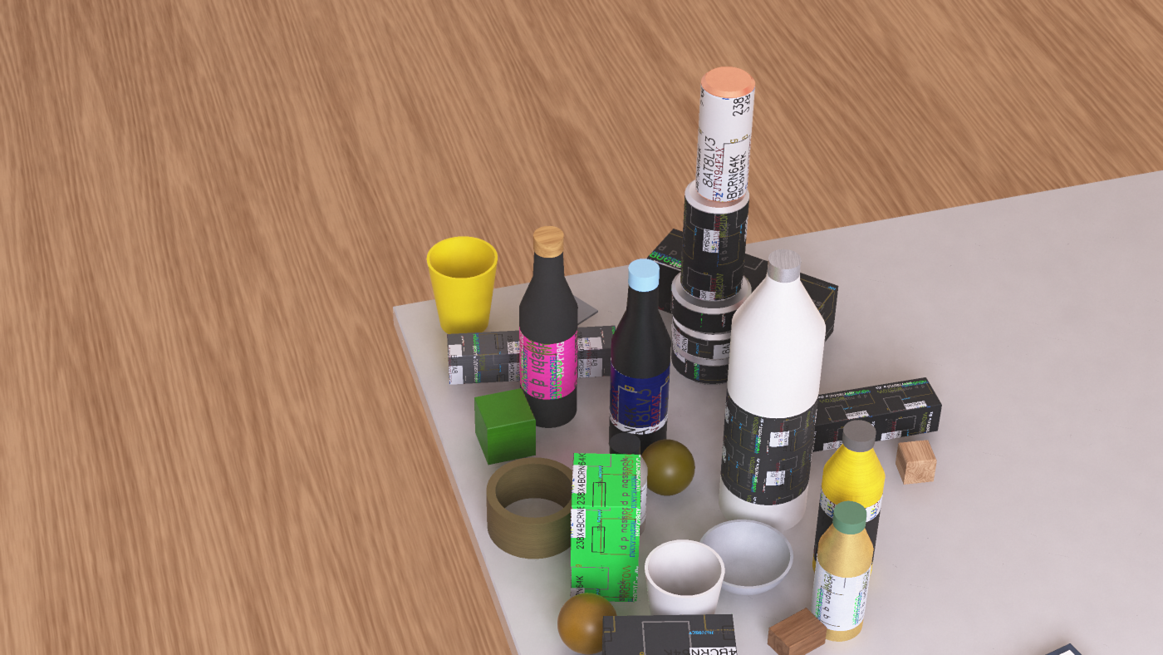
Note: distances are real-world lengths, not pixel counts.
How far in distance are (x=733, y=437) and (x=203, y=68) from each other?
269.7cm

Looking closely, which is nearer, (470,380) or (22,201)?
(470,380)

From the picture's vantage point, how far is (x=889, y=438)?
7.056 ft

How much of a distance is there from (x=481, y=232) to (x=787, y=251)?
213.1 centimetres

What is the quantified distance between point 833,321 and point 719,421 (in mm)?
198

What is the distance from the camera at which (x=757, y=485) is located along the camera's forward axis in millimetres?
2004

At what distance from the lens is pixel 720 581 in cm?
186.3

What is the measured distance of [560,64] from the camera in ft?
14.59

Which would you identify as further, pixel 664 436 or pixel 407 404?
pixel 407 404

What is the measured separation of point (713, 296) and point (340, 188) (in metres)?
2.05

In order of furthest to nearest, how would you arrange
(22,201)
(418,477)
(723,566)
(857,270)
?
1. (22,201)
2. (418,477)
3. (857,270)
4. (723,566)

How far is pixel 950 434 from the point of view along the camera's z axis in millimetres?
2159

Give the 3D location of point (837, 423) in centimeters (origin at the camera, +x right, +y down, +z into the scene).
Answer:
(26.4, 9.9, 211.7)

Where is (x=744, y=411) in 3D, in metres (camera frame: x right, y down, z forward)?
(0.155, 0.080, 1.954)

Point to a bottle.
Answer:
(640, 361)

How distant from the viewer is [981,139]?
4243mm

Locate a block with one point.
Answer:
(797, 634)

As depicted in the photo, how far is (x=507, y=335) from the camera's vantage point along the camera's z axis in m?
2.21

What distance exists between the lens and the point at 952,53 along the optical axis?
4.50 m
